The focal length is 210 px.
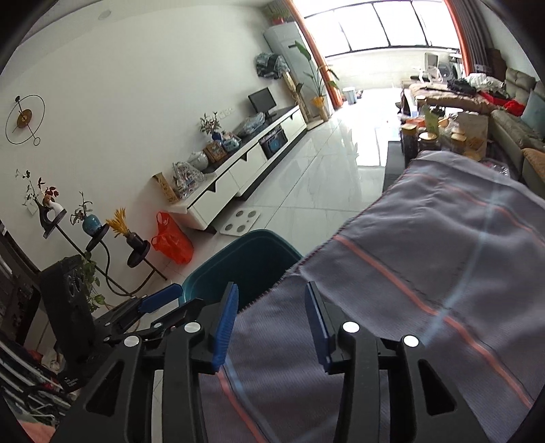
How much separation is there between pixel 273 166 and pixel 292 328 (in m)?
2.021

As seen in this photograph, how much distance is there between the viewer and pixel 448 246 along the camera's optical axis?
0.129 meters

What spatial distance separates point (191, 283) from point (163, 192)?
1412mm

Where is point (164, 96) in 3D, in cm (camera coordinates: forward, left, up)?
(133.2, 90.1, 118.2)

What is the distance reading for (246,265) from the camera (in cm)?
36.8

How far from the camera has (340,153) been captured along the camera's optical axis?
175.9 cm

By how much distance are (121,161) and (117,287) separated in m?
0.934

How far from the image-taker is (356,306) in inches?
5.58

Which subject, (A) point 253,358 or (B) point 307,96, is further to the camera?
(B) point 307,96

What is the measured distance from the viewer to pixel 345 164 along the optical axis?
1.591 metres

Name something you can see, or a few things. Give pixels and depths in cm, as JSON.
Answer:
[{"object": "small monitor", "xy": [262, 99], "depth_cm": 208.9}, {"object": "long white cabinet", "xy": [232, 177], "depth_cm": 162.9}, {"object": "pale tiled floor", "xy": [307, 177], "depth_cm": 166.9}, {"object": "white bathroom scale", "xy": [240, 220], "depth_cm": 159.8}, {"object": "grey cloth", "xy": [443, 245], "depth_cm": 13.2}, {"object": "orange plastic bag", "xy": [172, 239], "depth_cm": 139.2}]

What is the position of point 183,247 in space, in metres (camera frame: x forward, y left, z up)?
(1.462, 0.637, -0.099)

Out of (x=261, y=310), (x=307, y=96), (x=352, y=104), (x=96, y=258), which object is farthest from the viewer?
(x=352, y=104)

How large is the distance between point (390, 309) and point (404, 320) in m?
0.015

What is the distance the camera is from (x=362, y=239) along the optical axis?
17.6 cm

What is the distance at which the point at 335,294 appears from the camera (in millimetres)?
156

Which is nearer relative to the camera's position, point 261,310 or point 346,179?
point 261,310

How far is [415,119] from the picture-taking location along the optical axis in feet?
2.495
